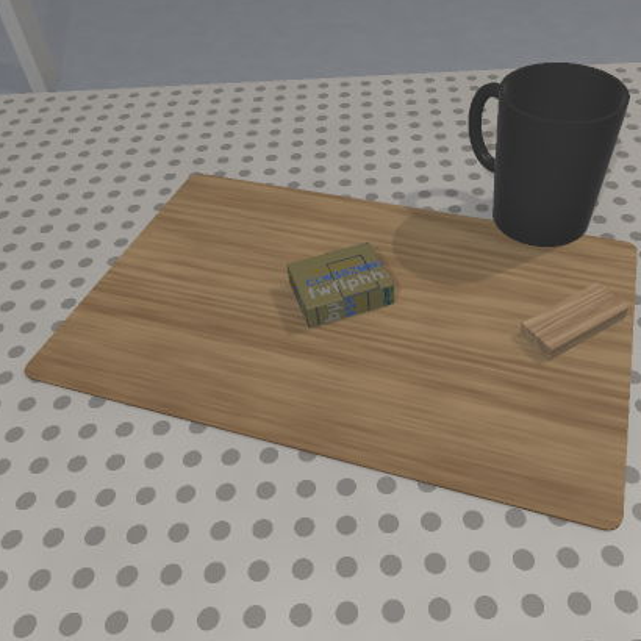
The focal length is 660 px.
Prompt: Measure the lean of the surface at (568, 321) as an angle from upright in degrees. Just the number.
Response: 90

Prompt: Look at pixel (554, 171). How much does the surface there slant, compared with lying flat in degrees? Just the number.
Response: 87

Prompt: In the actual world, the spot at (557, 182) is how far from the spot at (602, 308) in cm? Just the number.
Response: 8.6

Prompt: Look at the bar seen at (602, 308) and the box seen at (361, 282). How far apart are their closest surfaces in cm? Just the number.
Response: 8.2

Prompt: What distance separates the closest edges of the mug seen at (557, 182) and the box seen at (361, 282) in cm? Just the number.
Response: 9.8

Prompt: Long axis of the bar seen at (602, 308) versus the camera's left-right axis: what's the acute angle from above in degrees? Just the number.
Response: 29

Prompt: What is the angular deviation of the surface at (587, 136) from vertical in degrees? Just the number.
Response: 3

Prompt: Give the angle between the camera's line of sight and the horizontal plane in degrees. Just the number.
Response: 46

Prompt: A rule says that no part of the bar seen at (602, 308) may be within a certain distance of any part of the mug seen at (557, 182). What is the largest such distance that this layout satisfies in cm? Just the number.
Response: 5.0

